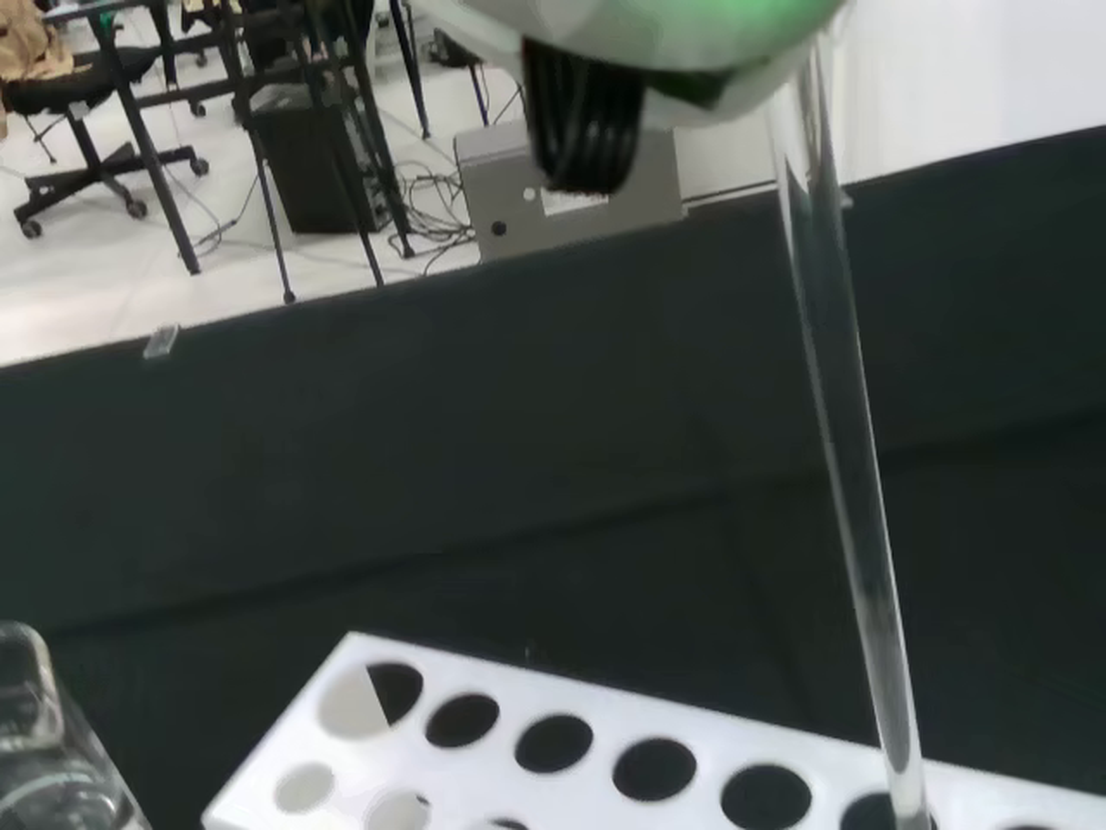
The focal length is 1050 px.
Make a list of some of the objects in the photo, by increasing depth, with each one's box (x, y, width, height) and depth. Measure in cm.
gray metal box: [454, 121, 230, 140]; 222.0 cm
black computer tower: [251, 85, 140, 148]; 296.7 cm
black office chair: [0, 47, 209, 192]; 361.9 cm

